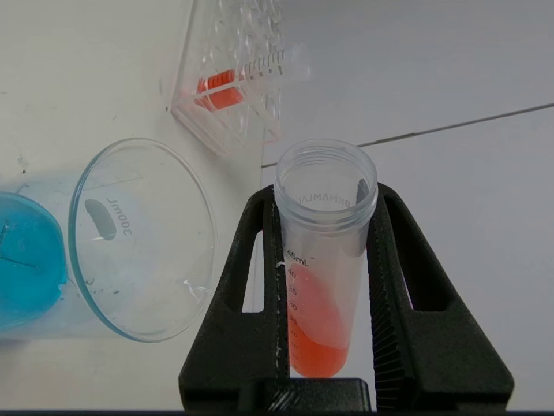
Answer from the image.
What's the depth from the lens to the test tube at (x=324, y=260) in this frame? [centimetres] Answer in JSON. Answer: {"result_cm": 11.7}
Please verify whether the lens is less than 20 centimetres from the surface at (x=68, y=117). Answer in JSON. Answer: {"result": false}
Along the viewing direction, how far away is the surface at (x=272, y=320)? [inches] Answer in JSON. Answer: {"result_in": 3.2}
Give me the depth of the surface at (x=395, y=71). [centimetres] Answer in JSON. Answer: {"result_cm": 46.7}
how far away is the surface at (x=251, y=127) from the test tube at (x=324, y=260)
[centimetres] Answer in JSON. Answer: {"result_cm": 39.1}
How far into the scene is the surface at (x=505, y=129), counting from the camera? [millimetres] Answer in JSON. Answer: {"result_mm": 377}
